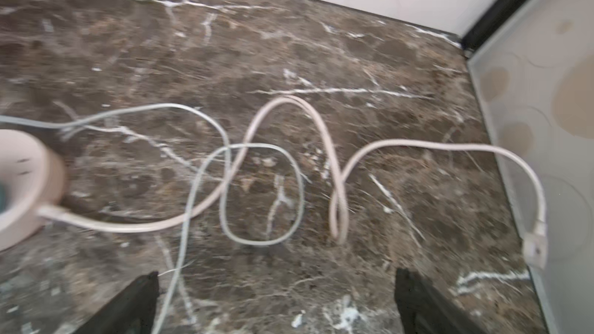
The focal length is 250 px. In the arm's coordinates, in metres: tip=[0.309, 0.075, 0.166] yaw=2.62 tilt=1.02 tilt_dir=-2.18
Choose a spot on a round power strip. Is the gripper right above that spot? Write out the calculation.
Round power strip: pixel (7, 155)
Where the gripper would land: (252, 299)
Offset right in the picture ≈ -0.230 m
Offset up in the picture ≈ 0.100 m
Picture right, in the arm's axes = (cos(yaw), sin(yaw)) = (cos(2.62), sin(2.62)) = (-0.867, 0.498)
Picture up, in the arm's axes = (-sin(yaw), cos(yaw)) = (-0.498, -0.867)
Move = offset right · picture right + offset up · picture up = -0.230 · (-0.867, 0.498) + 0.100 · (-0.498, -0.867) = (0.150, -0.201) m
Target = tip + move = (0.309, 0.075) + (0.150, -0.201) = (0.459, -0.126) m
Length of the move = √(0.150² + (-0.201)²) = 0.251 m
Lined up (within 0.02 m)? 0.251 ≥ 0.02, so no
